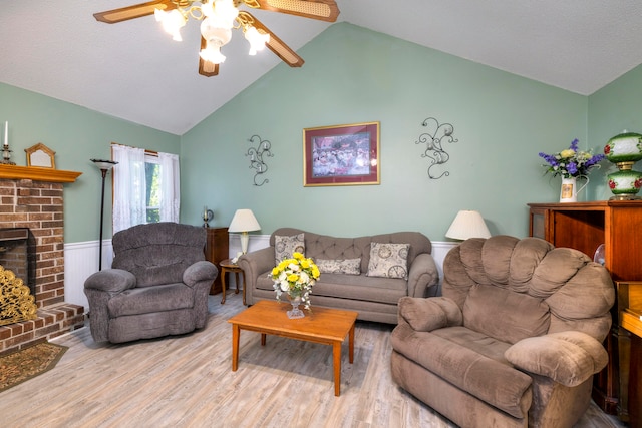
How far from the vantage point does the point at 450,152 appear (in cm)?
338

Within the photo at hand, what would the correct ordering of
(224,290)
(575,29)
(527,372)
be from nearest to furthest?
(527,372), (575,29), (224,290)

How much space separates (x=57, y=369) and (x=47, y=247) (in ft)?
4.38

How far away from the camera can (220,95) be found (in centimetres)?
416

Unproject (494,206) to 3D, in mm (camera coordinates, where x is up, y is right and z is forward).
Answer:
(79, 1952, 3250)

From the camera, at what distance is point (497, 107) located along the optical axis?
3.22 metres

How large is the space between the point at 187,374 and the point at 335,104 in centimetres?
335

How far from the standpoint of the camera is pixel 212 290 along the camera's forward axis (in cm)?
406

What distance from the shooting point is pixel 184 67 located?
3371 millimetres

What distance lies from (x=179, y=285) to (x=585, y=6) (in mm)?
3916

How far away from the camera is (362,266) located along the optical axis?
342 cm

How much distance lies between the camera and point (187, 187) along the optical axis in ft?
15.0

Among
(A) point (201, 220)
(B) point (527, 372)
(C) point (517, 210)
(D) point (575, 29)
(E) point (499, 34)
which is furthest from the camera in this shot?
(A) point (201, 220)

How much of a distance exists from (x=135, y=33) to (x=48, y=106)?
122 cm

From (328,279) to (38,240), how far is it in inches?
114

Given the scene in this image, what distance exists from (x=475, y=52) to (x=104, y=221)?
4.68 m

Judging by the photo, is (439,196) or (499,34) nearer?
(499,34)

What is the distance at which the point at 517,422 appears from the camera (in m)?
1.35

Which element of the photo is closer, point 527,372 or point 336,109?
point 527,372

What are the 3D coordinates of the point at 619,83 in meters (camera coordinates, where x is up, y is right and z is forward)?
(1.08, 2.48, 2.39)

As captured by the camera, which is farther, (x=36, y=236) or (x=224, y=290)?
(x=224, y=290)

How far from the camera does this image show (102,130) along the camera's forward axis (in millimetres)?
3465

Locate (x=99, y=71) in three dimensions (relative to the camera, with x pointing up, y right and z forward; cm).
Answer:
(146, -227, 295)
